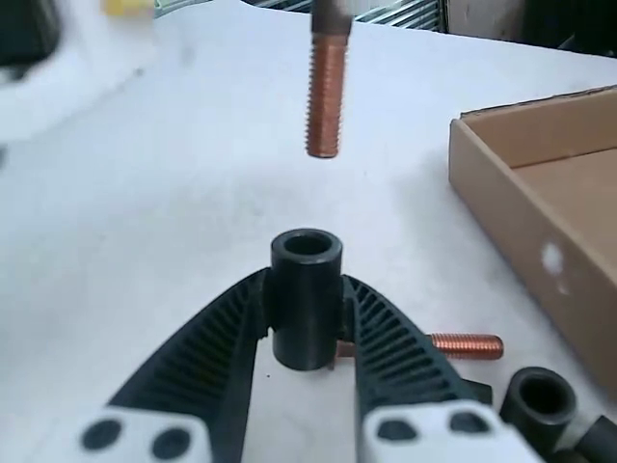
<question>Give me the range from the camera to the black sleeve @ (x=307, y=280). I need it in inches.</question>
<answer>Somewhere near 4.5 inches.</answer>
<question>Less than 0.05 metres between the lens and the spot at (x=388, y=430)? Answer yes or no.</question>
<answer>No.</answer>
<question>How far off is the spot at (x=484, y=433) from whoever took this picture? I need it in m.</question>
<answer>Somewhere near 0.071 metres.</answer>
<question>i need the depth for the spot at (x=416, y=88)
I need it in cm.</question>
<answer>I'd estimate 37.6 centimetres.</answer>
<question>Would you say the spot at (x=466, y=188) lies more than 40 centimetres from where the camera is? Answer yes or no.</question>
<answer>No.</answer>
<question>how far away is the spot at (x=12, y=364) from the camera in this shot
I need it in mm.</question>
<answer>The depth is 194 millimetres.</answer>
